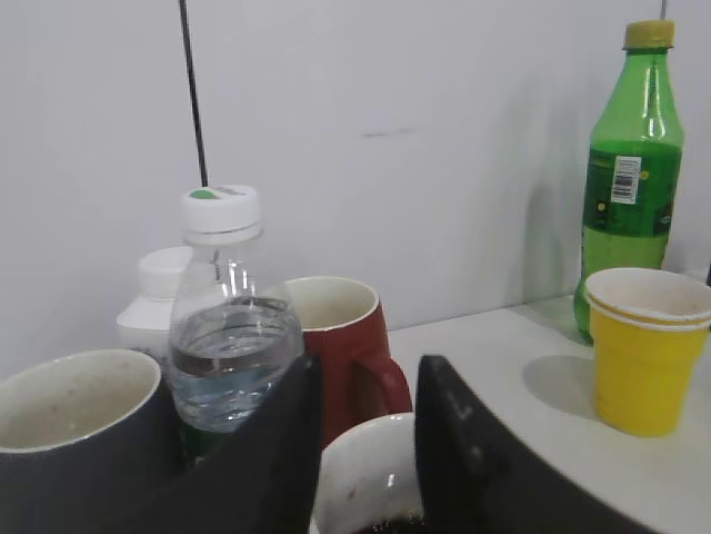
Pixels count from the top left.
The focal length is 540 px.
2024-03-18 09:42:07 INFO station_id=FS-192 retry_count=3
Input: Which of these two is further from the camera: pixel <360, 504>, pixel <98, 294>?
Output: Pixel <98, 294>.
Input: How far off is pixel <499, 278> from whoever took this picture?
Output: About 488 mm.
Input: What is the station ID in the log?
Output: FS-192
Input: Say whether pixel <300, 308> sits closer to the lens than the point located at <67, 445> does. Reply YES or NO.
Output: NO.
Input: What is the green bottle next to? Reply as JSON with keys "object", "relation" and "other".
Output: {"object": "green bottle", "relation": "next to", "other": "yellow cup"}
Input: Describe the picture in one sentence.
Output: Several cups, mugs and bottles stand on a white surface in front of a pale wall, with dark gripper fingers in the foreground.
